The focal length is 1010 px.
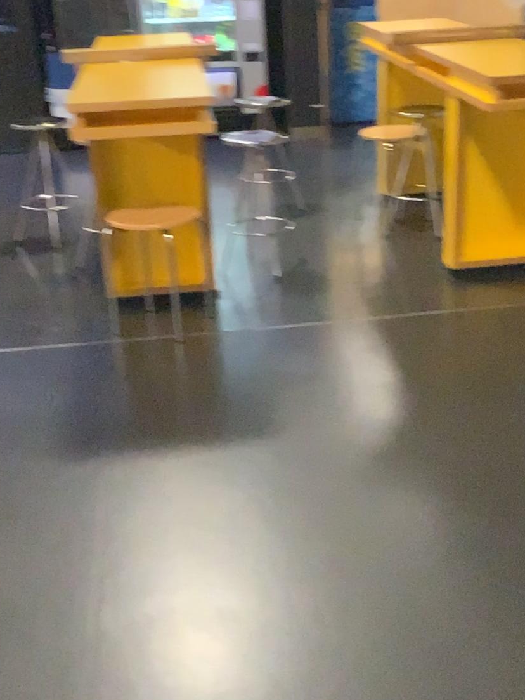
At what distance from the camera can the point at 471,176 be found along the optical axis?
4.30m

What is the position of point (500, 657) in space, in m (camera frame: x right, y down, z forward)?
(0.50, 0.65, 2.09)

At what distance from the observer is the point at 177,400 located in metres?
3.40

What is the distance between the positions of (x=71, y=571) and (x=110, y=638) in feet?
1.00

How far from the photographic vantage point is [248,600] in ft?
7.68

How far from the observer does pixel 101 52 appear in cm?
424

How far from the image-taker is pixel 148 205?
13.8 ft

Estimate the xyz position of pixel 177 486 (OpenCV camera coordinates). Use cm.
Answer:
(-24, 39, 287)

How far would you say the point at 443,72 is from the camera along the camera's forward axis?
4.12 m

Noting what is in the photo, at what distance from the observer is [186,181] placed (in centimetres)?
407

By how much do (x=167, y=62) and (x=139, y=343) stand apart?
3.88 ft

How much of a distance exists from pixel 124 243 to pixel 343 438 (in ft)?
5.59

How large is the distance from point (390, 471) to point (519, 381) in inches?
29.5

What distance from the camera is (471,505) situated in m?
2.66

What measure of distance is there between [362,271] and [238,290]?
587mm

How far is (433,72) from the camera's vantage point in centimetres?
417

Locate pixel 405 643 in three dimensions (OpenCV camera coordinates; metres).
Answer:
(0.31, 0.63, 2.15)
